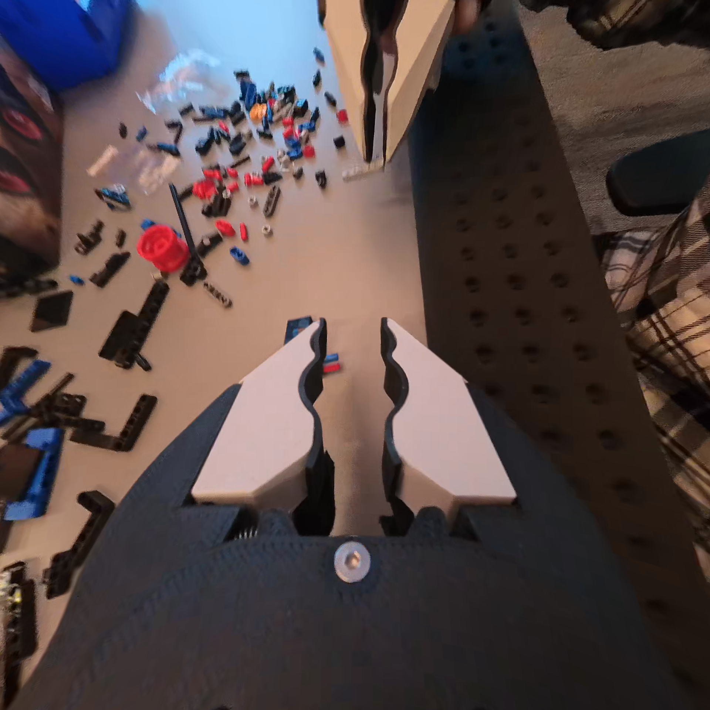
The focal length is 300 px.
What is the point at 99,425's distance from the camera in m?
0.206

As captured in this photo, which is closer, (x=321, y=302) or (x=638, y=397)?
(x=638, y=397)

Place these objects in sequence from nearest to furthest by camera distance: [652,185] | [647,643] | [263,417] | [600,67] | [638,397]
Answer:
[647,643] < [263,417] < [638,397] < [652,185] < [600,67]

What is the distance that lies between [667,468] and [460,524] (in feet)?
0.440

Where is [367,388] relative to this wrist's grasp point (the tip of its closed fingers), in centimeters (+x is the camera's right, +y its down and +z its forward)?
(0.8, 3.6, 3.3)

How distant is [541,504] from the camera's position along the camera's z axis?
6.1 centimetres

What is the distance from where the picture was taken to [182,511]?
2.37 inches

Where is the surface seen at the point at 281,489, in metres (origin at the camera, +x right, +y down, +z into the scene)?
(-0.016, 0.030, 0.066)

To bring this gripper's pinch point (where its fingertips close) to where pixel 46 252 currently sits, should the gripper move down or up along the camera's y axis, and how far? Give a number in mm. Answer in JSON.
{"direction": "up", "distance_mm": 74}

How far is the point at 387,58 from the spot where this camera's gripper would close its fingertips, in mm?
277

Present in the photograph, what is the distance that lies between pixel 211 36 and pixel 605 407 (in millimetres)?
531

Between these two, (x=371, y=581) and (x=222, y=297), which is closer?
(x=371, y=581)

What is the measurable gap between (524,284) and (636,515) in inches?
4.65

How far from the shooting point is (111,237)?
0.269m

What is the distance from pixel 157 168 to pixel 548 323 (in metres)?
0.359

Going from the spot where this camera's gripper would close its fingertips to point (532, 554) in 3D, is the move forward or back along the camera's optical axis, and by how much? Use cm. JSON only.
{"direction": "back", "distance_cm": 9.8}

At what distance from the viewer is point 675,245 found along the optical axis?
0.179m

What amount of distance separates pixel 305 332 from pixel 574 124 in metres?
1.531

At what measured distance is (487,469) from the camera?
6.8 cm

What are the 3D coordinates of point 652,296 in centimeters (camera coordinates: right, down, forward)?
(18.0, -3.6, 18.0)

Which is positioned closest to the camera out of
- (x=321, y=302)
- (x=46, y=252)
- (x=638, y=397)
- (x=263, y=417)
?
(x=263, y=417)

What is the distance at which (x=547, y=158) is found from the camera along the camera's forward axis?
193 mm

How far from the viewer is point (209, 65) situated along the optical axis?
32.9cm

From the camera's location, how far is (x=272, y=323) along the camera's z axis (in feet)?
0.695

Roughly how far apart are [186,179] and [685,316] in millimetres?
373

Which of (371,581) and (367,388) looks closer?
(371,581)

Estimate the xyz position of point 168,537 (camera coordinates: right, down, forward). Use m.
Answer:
(-0.035, 0.034, 0.056)
